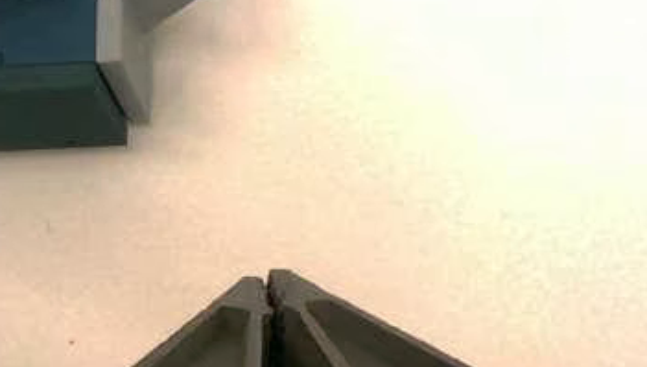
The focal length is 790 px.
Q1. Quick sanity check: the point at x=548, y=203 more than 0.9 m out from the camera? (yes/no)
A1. no

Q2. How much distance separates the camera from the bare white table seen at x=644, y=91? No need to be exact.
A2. about 0.40 m

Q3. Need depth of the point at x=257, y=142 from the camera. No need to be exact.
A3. about 0.38 m

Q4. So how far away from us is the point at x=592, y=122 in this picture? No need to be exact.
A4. about 0.40 m

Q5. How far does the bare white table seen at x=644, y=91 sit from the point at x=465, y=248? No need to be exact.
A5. about 0.12 m

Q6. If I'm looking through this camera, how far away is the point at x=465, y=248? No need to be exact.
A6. about 0.38 m

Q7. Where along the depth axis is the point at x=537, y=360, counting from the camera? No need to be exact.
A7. about 0.36 m

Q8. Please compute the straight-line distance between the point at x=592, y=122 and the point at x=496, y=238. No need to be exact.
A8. about 0.08 m

